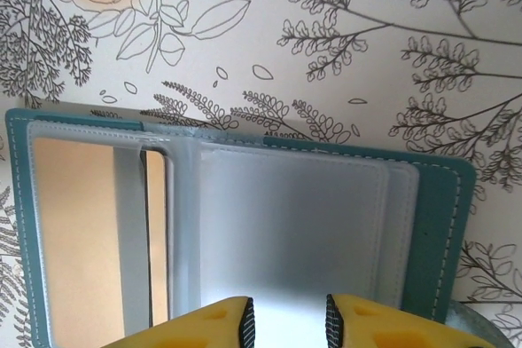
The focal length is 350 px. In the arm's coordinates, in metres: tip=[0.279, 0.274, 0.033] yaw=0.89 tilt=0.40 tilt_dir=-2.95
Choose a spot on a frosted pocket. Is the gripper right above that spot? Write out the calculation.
Frosted pocket: at (292, 216)
Where the gripper would land: (304, 285)
Gap right in the picture ≈ -0.003 m
Gap up in the picture ≈ 0.022 m
Picture right, in the arm's axes = (cos(yaw), sin(yaw)) = (cos(0.89), sin(0.89)) = (0.629, 0.777)
Picture up, in the arm's axes = (-sin(yaw), cos(yaw)) = (-0.777, 0.629)
Move = gap right × picture right + gap up × picture up = -0.003 × (0.629, 0.777) + 0.022 × (-0.777, 0.629) = (-0.019, 0.012) m
New position = tip + move = (0.279, 0.274) + (-0.019, 0.012) = (0.260, 0.286) m
Distance to move = √((-0.019)² + 0.012²) = 0.022 m
Lined up (within 0.02 m)? 0.022 ≥ 0.02, so no
